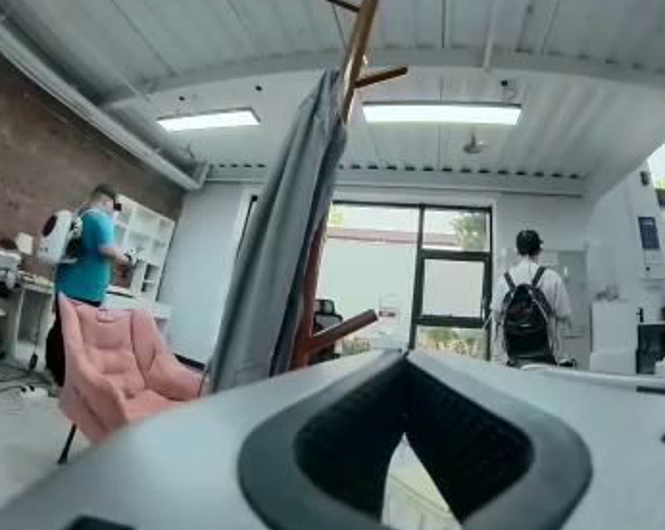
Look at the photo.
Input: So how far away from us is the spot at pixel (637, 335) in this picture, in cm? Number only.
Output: 206.1
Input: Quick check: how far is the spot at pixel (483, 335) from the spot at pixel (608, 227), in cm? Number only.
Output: 221.5
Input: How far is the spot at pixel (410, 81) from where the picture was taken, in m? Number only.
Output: 2.022
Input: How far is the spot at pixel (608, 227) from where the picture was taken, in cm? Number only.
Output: 266.1
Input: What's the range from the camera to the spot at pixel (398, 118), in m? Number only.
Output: 1.976
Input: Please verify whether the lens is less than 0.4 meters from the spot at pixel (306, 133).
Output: Yes.
